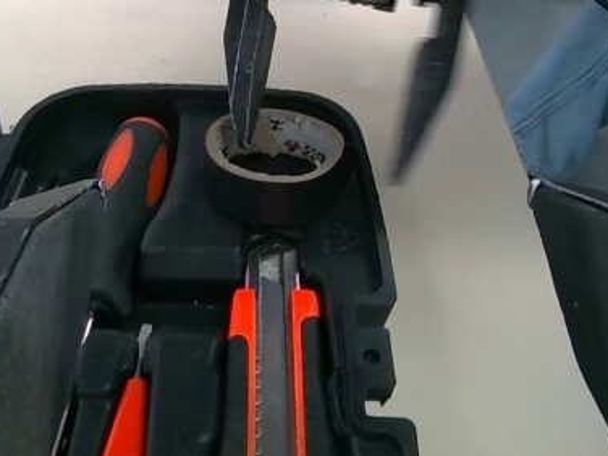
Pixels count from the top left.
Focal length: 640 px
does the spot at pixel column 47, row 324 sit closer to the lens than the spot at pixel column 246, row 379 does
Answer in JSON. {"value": true}
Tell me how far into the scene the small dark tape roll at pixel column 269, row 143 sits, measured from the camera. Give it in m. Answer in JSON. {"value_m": 0.254}
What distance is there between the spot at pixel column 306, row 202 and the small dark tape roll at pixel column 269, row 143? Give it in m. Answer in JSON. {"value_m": 0.038}
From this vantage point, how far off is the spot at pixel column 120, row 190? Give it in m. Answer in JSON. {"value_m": 0.228}
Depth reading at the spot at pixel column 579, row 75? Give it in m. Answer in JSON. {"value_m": 1.010}
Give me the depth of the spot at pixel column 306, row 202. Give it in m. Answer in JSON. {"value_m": 0.228}
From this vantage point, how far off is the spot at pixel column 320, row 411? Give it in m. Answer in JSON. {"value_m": 0.187}
